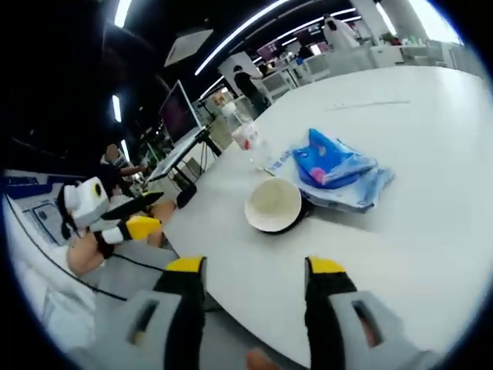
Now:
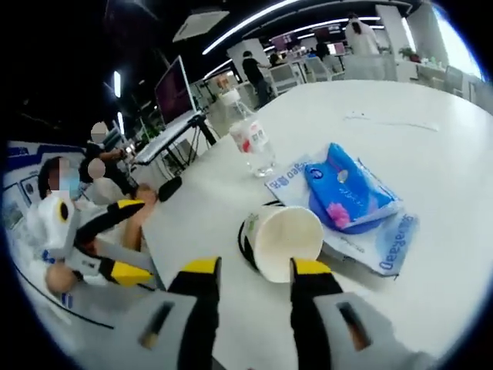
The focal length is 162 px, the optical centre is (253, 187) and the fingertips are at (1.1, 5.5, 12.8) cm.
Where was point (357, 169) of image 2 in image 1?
[331, 142]
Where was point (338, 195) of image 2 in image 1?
[320, 164]
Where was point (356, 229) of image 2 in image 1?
[336, 183]
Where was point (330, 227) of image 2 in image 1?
[316, 186]
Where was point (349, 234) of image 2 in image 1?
[332, 188]
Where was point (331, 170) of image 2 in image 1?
[314, 150]
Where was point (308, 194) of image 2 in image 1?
[298, 169]
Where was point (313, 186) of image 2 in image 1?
[300, 163]
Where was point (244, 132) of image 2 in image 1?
[243, 135]
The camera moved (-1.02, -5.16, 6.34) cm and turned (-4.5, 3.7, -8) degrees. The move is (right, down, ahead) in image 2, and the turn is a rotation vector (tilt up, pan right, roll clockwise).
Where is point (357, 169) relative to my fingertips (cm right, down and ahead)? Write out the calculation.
Same point in image 1: (331, 142)
Lens distortion: too large to triangulate
Estimated depth ≈ 17.4 cm
Right of the camera ≈ 13.3 cm
Down from the camera ≈ -2.3 cm
From the fingertips = (right, down, depth) - fingertips = (13.3, -2.3, 17.4) - (1.1, 5.5, 12.8) = (12.2, -7.8, 4.6) cm
If I closed now, would that point be between the fingertips? no
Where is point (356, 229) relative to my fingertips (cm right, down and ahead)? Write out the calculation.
Same point in image 1: (336, 183)
Lens distortion: too large to triangulate
Estimated depth ≈ 14.6 cm
Right of the camera ≈ 11.2 cm
Down from the camera ≈ 4.6 cm
From the fingertips = (right, down, depth) - fingertips = (11.2, 4.6, 14.6) - (1.1, 5.5, 12.8) = (10.1, -0.9, 1.8) cm
If I closed now, would that point be between the fingertips? no
